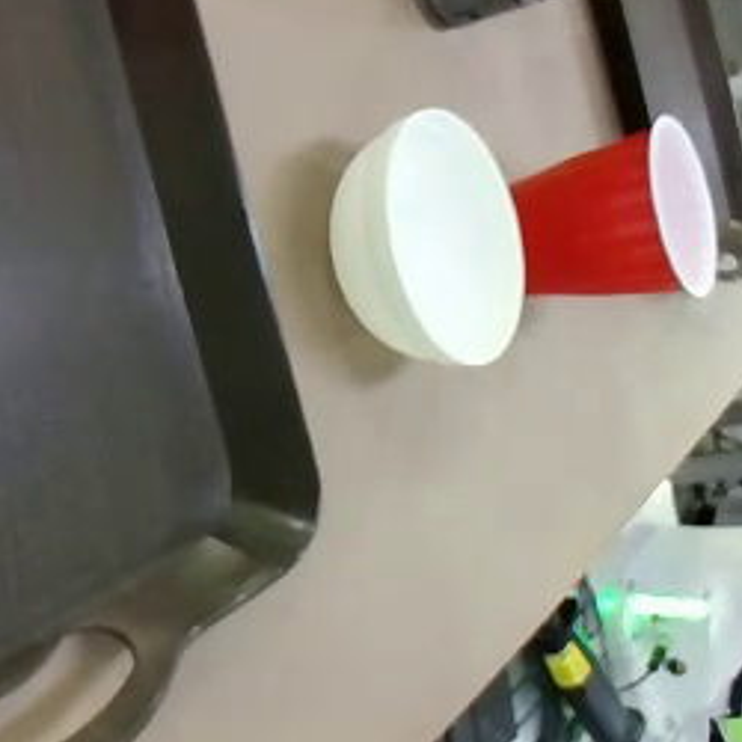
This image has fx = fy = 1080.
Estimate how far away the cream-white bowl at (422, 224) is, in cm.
45.1
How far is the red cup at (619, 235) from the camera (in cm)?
53.6
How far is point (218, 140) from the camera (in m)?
0.37
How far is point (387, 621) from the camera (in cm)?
47.3
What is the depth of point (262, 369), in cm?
39.0
